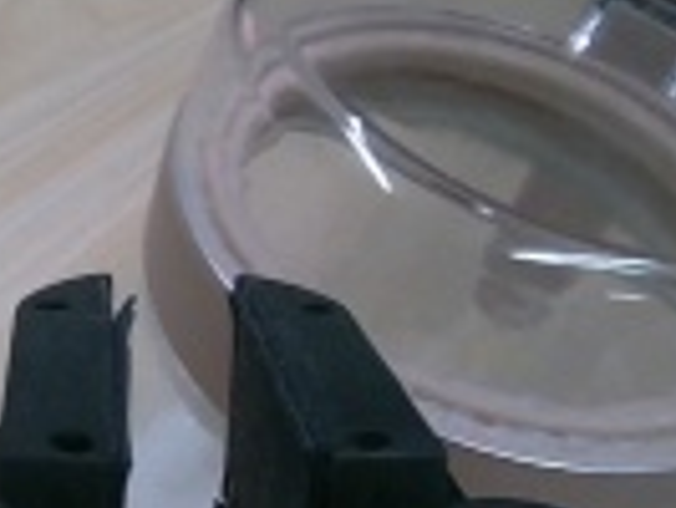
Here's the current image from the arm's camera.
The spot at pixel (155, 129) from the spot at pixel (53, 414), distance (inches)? ~8.1 in
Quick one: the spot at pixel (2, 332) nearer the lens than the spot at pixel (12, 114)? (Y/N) Y
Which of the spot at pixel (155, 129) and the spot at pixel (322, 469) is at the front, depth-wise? the spot at pixel (322, 469)
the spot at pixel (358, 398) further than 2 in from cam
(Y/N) Y
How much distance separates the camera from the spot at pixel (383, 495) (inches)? ~3.2 in
